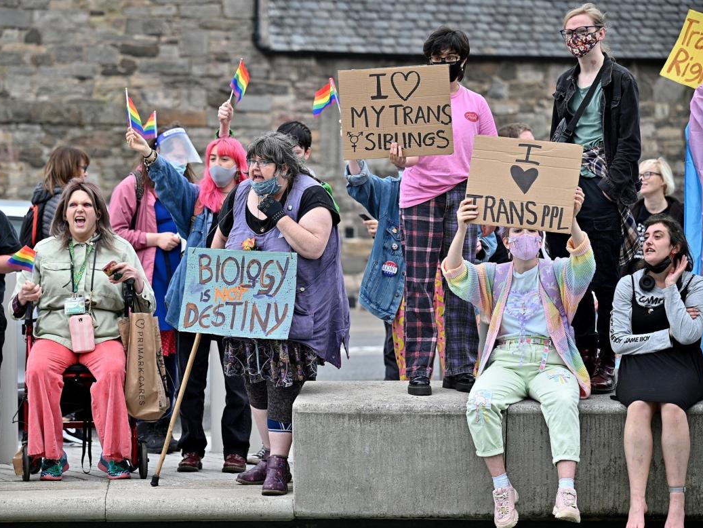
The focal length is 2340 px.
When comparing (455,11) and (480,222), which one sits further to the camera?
(455,11)

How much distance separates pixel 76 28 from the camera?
33.1m

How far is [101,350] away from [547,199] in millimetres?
2874

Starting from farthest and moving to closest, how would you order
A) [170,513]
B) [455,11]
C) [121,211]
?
1. [455,11]
2. [121,211]
3. [170,513]

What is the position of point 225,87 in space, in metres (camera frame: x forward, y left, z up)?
(33.54, 1.81, 2.54)

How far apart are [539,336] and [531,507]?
0.90m

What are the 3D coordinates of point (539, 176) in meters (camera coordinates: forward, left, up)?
(11.37, -0.92, 0.42)

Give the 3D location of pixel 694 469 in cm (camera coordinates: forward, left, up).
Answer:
(1146, -168, -101)

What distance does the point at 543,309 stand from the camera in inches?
460

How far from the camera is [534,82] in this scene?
35.7 m

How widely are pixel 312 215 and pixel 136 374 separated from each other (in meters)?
1.49

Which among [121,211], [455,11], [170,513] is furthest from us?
[455,11]

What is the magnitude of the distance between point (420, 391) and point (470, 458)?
2.41 ft

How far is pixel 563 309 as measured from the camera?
11731 millimetres

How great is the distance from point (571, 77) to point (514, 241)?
4.49 ft

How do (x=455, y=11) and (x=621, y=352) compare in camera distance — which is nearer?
(x=621, y=352)

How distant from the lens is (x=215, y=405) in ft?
49.8

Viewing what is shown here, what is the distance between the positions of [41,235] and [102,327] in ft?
5.96

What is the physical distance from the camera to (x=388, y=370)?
1562cm

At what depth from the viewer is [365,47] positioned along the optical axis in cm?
3397

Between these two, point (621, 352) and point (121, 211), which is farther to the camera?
point (121, 211)

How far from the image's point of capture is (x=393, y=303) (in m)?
14.2

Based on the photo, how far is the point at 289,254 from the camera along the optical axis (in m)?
11.9
